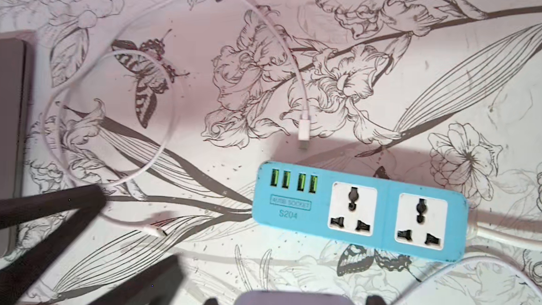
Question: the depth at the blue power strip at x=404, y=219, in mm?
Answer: 233 mm

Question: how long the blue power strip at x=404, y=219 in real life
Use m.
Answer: 0.159 m

